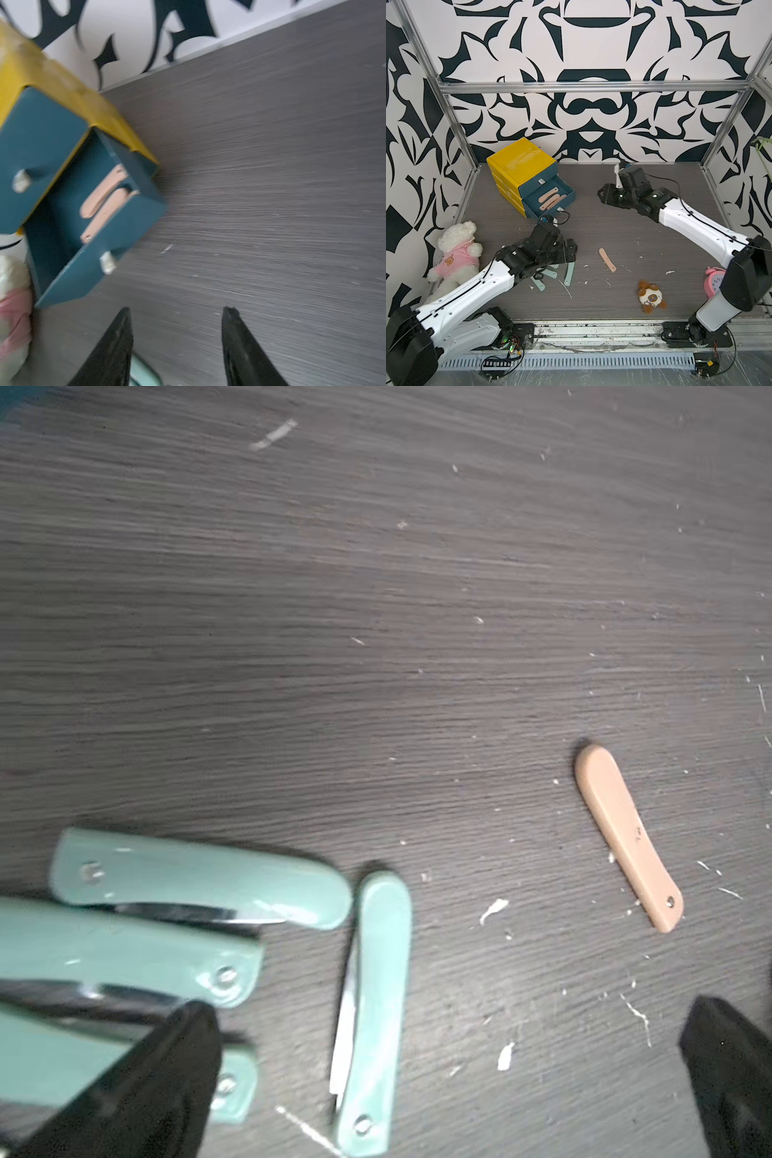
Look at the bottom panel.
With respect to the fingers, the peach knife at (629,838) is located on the right.
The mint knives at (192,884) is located five inches from the end effector's fingertips.
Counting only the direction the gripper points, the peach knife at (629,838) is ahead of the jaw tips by six inches.
